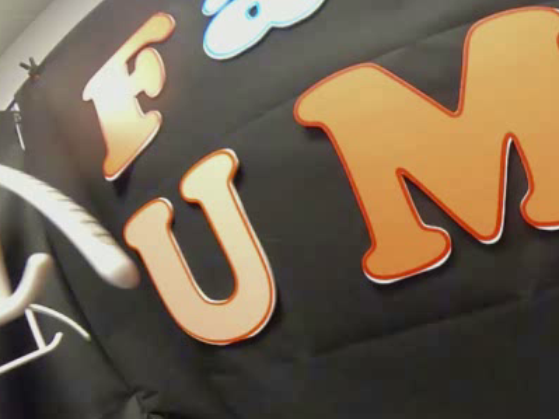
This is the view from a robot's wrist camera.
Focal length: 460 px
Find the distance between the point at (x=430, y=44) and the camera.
21.4 inches
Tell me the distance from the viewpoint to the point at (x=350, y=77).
23.4 inches
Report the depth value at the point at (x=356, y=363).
23.7 inches
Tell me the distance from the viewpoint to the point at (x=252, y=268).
26.7 inches
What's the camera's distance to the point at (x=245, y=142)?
26.9 inches
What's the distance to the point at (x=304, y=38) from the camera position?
25.8 inches
